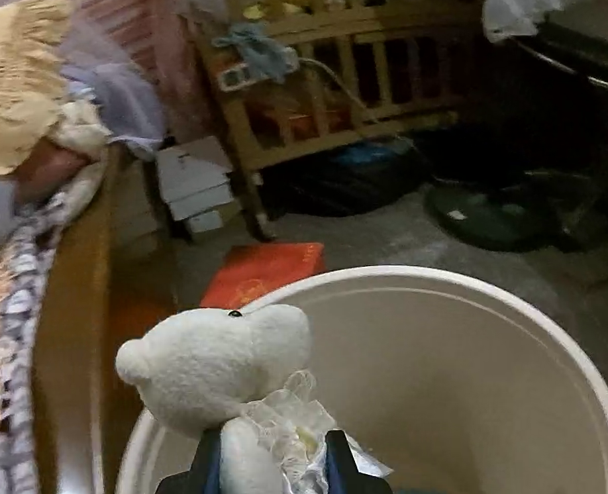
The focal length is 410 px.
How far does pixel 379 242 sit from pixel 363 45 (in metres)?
0.49

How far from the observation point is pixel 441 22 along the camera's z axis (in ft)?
2.91

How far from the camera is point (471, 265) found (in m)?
0.90

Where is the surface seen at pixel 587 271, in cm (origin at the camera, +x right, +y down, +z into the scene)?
(68.6, 1.7, 81.8)

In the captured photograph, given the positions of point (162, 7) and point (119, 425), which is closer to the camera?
point (119, 425)

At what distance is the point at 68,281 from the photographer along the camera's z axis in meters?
0.34

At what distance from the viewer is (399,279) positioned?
25.5cm

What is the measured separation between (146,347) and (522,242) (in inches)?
38.29

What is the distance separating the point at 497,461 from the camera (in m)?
0.27

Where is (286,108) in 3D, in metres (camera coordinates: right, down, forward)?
(-0.036, -0.337, 0.948)

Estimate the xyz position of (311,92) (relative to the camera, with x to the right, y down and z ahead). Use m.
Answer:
(0.024, -0.372, 0.929)

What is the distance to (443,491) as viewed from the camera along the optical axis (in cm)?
31.8

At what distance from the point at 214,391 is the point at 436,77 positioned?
1073 millimetres

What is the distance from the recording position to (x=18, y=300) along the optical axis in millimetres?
306

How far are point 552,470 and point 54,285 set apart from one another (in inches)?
16.98

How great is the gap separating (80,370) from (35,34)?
1.749ft

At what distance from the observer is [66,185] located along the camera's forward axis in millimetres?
442

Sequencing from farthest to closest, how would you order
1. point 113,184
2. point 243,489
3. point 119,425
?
point 113,184
point 119,425
point 243,489

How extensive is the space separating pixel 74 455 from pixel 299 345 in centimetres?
17.2

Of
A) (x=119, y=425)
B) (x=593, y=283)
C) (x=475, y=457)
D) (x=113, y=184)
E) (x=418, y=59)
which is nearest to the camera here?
(x=119, y=425)

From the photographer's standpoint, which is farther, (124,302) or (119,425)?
(124,302)

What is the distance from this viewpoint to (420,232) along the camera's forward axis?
1.02 m

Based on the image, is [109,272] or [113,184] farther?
[113,184]
